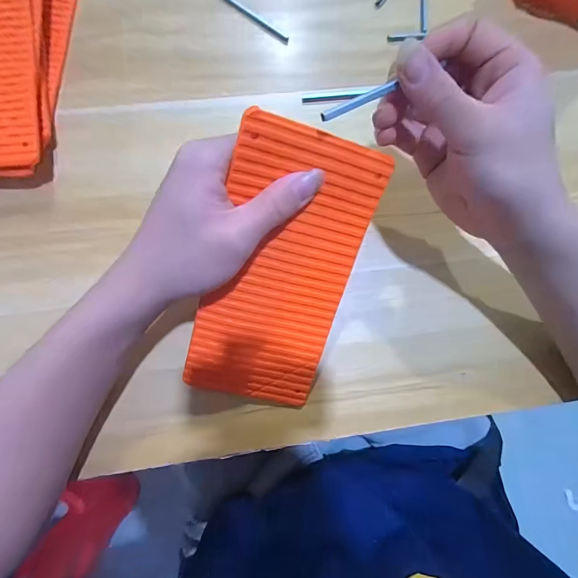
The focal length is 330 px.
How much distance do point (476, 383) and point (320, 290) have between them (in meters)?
0.164

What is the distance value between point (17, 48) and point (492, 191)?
0.368m

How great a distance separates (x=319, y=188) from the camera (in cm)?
20.2

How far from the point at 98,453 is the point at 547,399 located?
1.222 ft

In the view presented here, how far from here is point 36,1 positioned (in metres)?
0.272

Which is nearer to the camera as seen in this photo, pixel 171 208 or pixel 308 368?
pixel 171 208

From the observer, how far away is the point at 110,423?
0.835 feet

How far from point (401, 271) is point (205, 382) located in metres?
0.182

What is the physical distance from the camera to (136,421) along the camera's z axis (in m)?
0.254

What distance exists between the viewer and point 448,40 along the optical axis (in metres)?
0.179

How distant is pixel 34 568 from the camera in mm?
663

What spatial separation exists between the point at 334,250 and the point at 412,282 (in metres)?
0.091

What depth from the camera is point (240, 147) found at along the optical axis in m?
0.181

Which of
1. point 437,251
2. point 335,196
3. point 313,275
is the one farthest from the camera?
point 437,251

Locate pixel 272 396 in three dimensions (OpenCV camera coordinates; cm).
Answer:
(-1.3, 8.5, 25.9)

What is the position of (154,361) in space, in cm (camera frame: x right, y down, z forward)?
(-10.8, 5.8, 26.1)

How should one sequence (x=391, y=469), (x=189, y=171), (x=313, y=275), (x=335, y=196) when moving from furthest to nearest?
(x=391, y=469) > (x=313, y=275) > (x=335, y=196) > (x=189, y=171)

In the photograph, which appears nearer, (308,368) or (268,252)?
(268,252)

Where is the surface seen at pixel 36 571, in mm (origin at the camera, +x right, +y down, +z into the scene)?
(-516, 577, 666)

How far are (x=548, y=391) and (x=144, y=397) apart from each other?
0.339 meters

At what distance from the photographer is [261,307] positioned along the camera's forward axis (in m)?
0.232

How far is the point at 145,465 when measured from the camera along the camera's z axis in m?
0.251

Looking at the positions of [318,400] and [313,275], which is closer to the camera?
[313,275]
